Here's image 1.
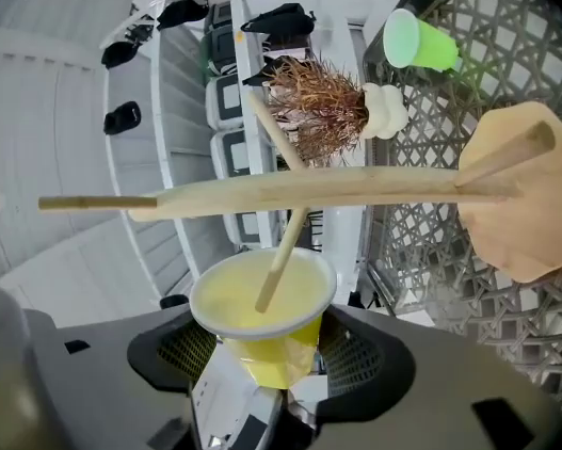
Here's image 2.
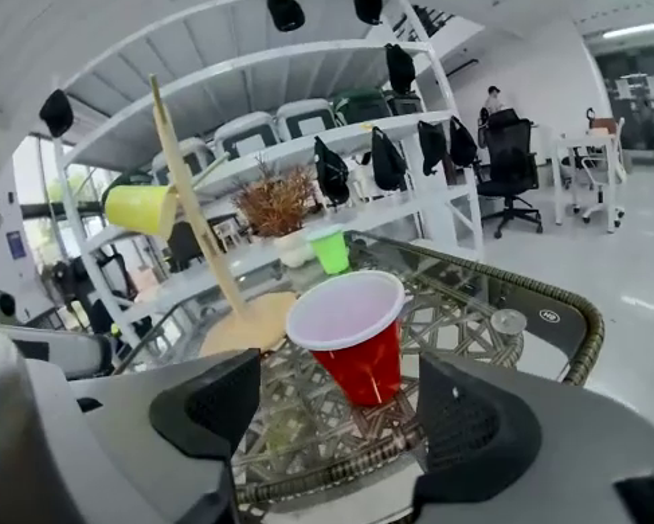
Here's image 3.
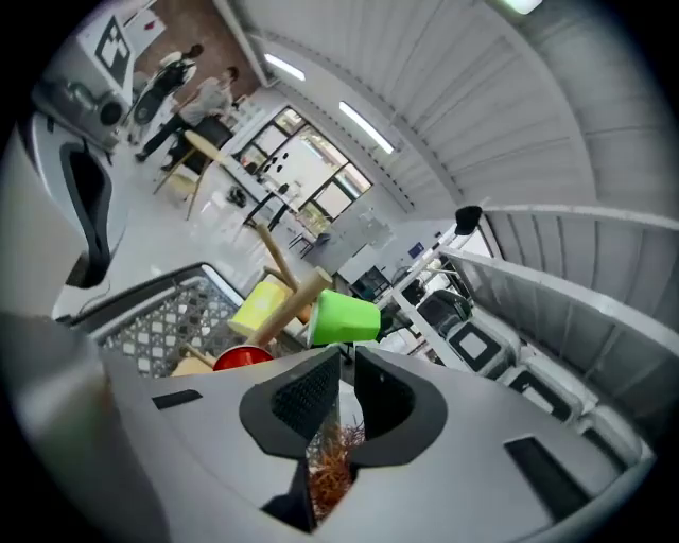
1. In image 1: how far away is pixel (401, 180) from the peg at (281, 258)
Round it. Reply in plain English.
About 8 cm, straight-line.
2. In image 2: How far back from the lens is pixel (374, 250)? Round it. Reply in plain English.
It's 42 cm away.
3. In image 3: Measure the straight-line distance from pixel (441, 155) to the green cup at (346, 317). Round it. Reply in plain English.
Roughly 282 cm.
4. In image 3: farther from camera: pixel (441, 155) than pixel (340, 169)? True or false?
false
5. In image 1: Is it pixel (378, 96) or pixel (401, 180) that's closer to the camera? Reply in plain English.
Pixel (401, 180) is nearer the lens.
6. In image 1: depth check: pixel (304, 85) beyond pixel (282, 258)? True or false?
true
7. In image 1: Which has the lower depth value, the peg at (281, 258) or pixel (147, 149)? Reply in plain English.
The peg at (281, 258).
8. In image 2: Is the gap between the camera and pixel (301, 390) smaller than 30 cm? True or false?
true
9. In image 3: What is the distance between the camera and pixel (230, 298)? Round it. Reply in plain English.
Roughly 44 cm from the viewpoint.
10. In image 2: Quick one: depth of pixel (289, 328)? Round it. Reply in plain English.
11 cm.
